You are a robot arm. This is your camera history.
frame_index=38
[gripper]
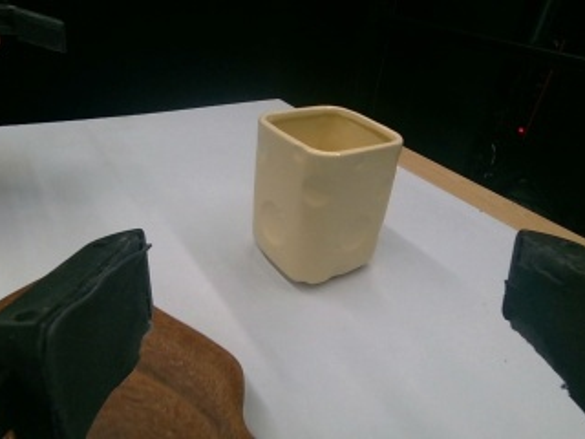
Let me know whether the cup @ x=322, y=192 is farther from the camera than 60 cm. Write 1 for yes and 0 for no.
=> 0
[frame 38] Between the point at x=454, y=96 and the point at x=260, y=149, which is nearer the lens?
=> The point at x=260, y=149
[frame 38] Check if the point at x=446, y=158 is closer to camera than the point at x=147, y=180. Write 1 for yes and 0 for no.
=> 0
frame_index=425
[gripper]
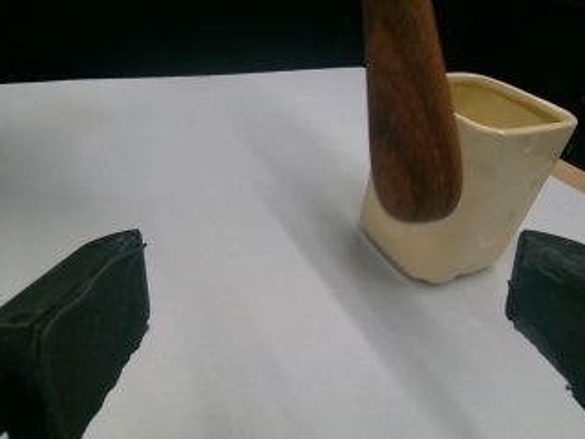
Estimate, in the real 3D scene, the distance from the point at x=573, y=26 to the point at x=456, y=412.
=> Approx. 148.4 cm
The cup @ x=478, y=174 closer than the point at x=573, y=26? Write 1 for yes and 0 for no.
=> 1
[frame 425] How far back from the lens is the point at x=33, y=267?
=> Approx. 23.2 cm
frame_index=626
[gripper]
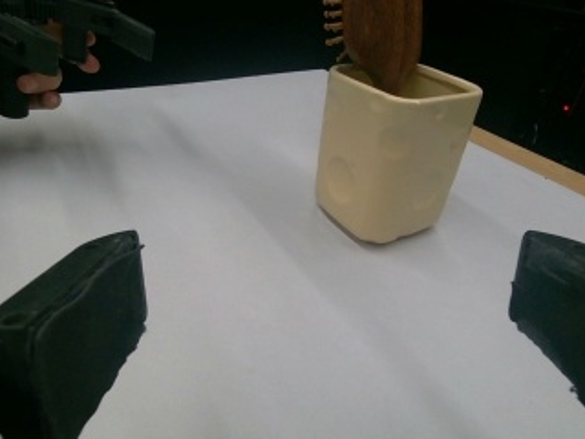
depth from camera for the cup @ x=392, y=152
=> Approx. 24.0 cm
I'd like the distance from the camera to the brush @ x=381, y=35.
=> Approx. 24.5 cm
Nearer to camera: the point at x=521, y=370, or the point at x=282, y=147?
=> The point at x=521, y=370
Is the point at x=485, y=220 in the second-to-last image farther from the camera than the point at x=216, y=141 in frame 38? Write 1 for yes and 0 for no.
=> 0
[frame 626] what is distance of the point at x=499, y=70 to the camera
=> Approx. 141.7 cm
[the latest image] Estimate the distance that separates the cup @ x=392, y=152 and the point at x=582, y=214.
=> Approx. 22.8 cm
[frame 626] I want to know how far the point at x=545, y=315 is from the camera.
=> Approx. 7.7 cm
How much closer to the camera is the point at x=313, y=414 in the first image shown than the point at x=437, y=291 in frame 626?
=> 4.3 cm
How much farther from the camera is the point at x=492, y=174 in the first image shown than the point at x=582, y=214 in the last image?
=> 144.7 cm
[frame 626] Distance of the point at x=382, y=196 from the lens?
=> Approx. 25.8 cm
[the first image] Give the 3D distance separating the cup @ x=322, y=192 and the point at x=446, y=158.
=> Approx. 150.7 cm
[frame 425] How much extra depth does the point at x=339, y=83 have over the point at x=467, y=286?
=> Approx. 29.1 cm
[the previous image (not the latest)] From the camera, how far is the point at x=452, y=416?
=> Approx. 18.6 cm
